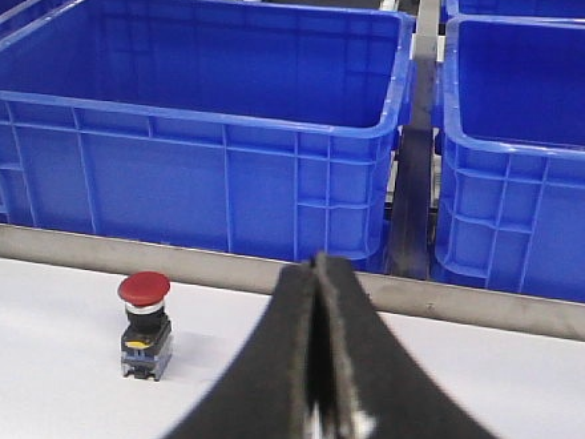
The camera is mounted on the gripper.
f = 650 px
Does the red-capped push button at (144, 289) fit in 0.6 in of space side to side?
No.

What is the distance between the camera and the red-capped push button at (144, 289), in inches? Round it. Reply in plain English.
19 in from the camera.

